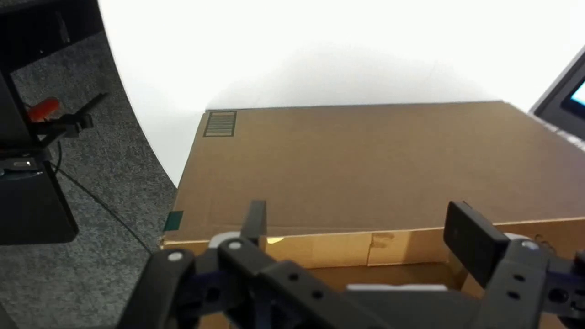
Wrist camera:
Need depth of the spot at (69, 198) from the camera. Reply in plain English.
The spot at (69, 198) sits 151 cm from the camera.
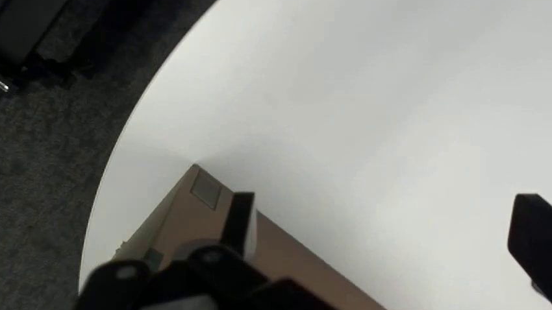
Need depth of the spot at (482, 242) from the camera. Reply in plain English.
The spot at (482, 242) sits 67 cm from the camera.
